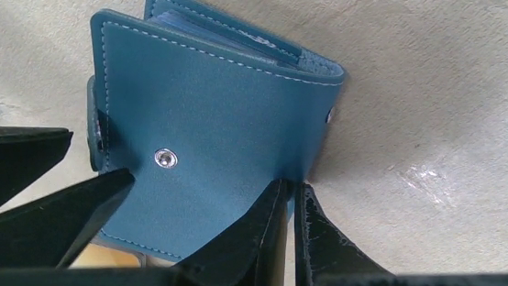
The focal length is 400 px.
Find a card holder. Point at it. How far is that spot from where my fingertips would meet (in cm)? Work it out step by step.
Where the fingertips would meet: pixel (291, 191), depth: about 14.8 cm
Card holder: pixel (213, 95), depth: about 12.8 cm
Forward = object depth - fingertip depth = 12.8 - 14.8 = -2.0 cm
Right of the fingertips: about -2.4 cm
Down from the fingertips: about -3.4 cm
Total distance = sqrt(forward^2 + right^2 + down^2) = sqrt((-2.0)^2 + (-2.4)^2 + (-3.4)^2) = 4.6 cm
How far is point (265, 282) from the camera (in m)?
0.075
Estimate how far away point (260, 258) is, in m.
0.080
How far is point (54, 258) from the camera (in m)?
0.095
